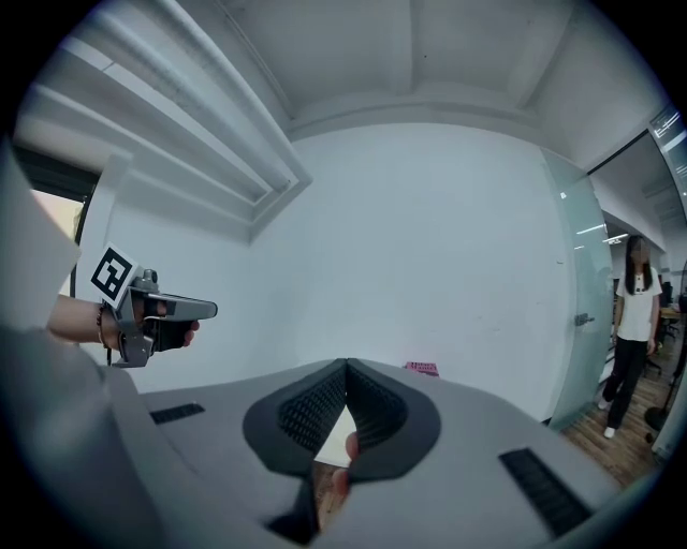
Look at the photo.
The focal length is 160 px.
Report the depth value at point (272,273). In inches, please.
42.0 inches
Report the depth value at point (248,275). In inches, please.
43.9 inches
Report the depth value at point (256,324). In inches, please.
42.1 inches
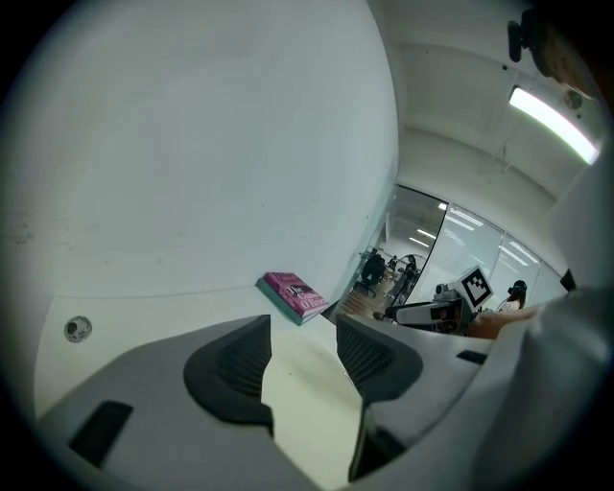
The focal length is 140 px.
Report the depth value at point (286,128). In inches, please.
14.1 inches
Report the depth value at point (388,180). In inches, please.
64.6 inches
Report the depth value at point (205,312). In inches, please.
12.7 inches
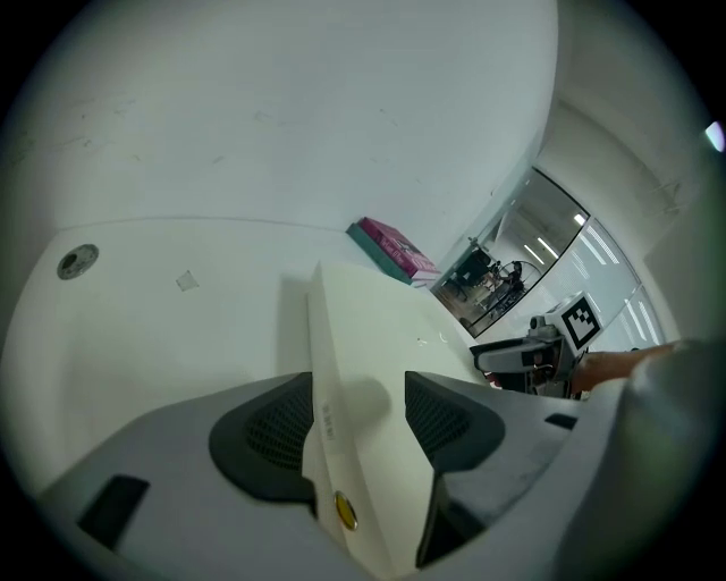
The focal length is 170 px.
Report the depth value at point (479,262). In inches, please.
118.1 inches
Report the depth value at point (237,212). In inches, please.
10.0 inches
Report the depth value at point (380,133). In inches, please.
11.7 inches
